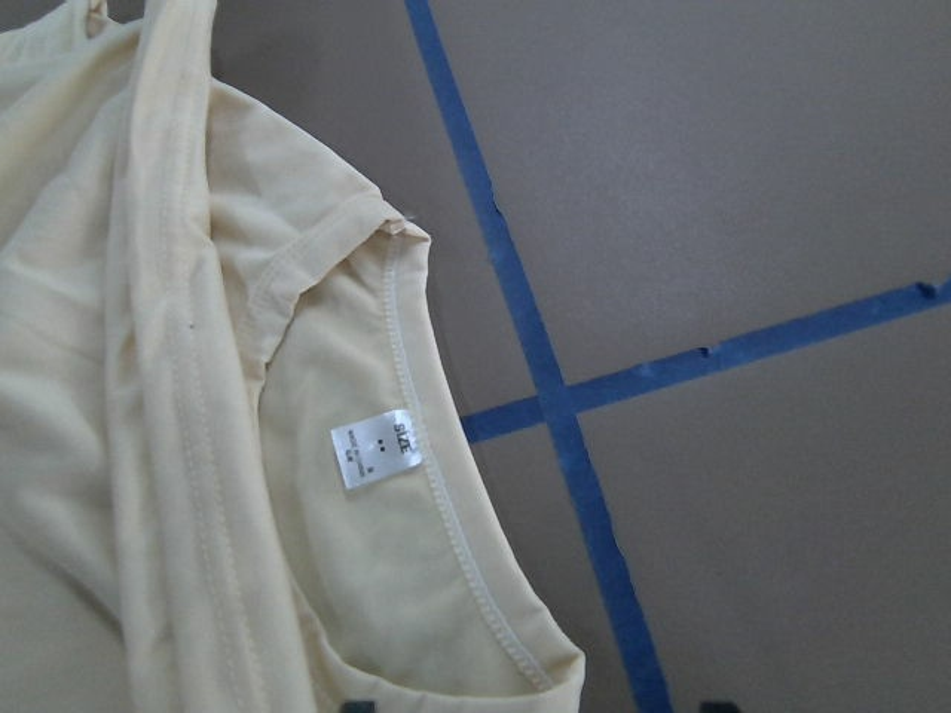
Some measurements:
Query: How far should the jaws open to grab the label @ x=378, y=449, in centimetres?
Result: Approximately 2.6 centimetres
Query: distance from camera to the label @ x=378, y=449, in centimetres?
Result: Approximately 21.8 centimetres
